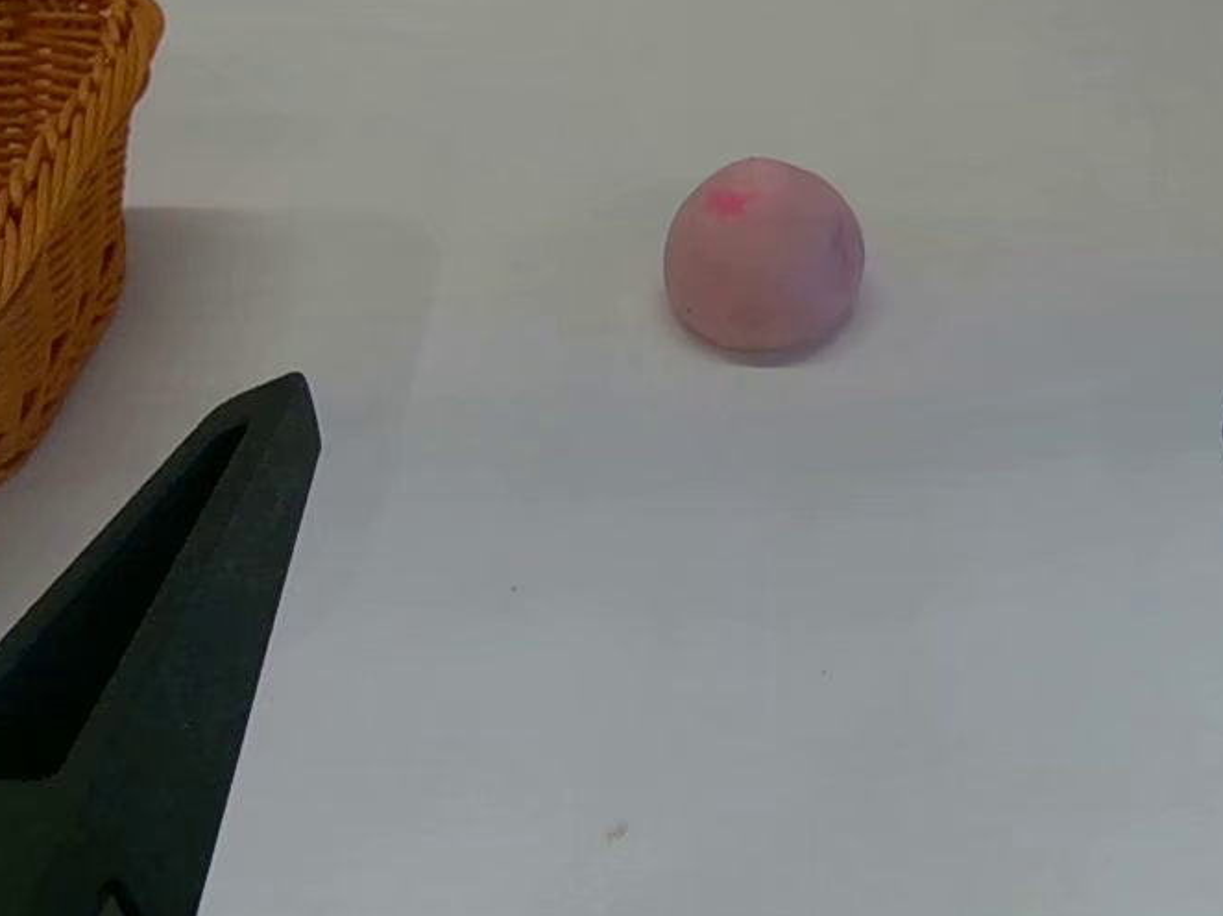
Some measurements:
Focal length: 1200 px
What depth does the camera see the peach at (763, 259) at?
350 millimeters
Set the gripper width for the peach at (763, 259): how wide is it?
61 millimeters
